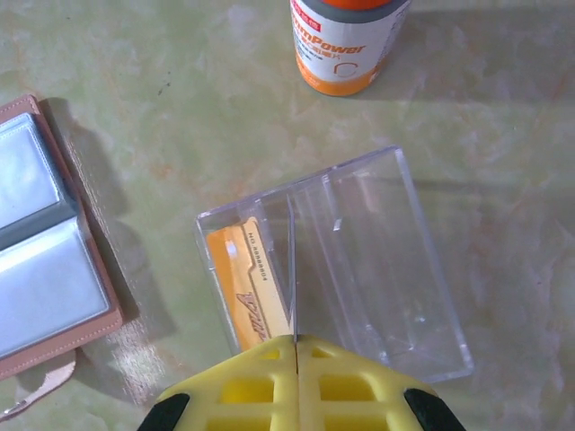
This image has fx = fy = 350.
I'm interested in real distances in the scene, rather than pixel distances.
- range the spot at (60, 375) to the spot at (321, 53): 0.245m.
- the spot at (60, 375) camera range: 0.219m.
- the spot at (362, 284) distance from the spot at (50, 390): 0.191m.
- the spot at (321, 53) camera depth: 0.161m.
- the spot at (131, 304) ↔ the spot at (147, 278) distance: 0.020m.
- the spot at (362, 284) z-depth: 0.211m.
